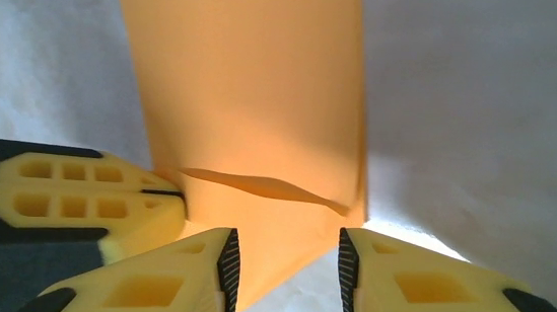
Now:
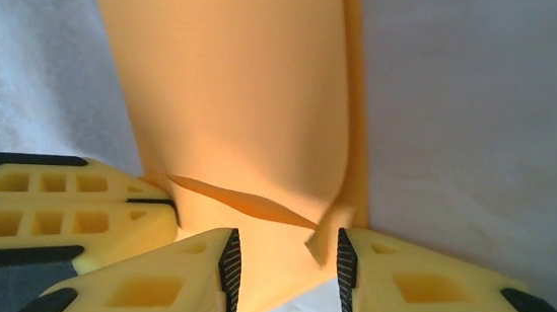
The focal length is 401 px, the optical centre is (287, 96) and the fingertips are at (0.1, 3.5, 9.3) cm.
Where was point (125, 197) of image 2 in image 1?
[139, 188]
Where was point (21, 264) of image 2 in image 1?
[54, 242]
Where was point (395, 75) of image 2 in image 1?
[398, 78]
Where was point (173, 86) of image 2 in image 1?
[193, 85]
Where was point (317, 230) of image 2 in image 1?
[324, 204]
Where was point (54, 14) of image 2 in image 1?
[74, 15]
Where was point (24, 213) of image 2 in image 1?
[51, 197]
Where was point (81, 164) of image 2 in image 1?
[97, 156]
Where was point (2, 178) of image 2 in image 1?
[27, 165]
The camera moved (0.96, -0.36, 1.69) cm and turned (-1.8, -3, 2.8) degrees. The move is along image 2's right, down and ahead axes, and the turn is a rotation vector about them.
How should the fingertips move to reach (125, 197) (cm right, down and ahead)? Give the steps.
Match in image 1: (139, 188)
Lens distortion: small
Without the rotation = (139, 188) rotated by (1.8, 3, -2.8) degrees = (168, 180)
Shift in x = 168 - 125 = 43 px
Pixels from centre = 168 - 287 = -119 px
Depth = (focal length * move right - pixels from centre * move ahead) / shift = (401 * 0.96 - (-119) * 1.69) / 43 = (384.96 - (-201.11)) / 43 = 586.07 / 43 = 13.6 cm
Right of the camera = (x - centre x) * depth / focal length = (125 - 287) * 13.6 / 401 = -5.5 cm
Down from the camera = (y - centre y) * depth / focal length = (197 - 96) * 13.6 / 401 = 3.4 cm
Offset = (right, down, depth) - fingertips = (-5.5, 3.4, 13.6) - (0.1, 3.5, 9.3) = (-5.6, -0.1, 4.3) cm
Between the fingers? no
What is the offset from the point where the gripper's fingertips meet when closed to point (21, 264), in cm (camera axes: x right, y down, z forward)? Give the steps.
Match in image 1: (54, 242)
Lens distortion: small
Without the rotation = (54, 242) rotated by (1.8, 3, -2.8) degrees = (90, 234)
Shift in x = 90 - 21 = 69 px
Pixels from centre = 90 - 287 = -197 px
Depth = (focal length * move right - pixels from centre * move ahead) / shift = (401 * 0.96 - (-197) * 1.69) / 69 = (384.96 - (-332.93)) / 69 = 717.89 / 69 = 10.4 cm
Right of the camera = (x - centre x) * depth / focal length = (21 - 287) * 10.4 / 401 = -6.9 cm
Down from the camera = (y - centre y) * depth / focal length = (264 - 96) * 10.4 / 401 = 4.4 cm
Offset = (right, down, depth) - fingertips = (-6.9, 4.4, 10.4) - (0.1, 3.5, 9.3) = (-7.0, 0.9, 1.1) cm
Between the fingers? no
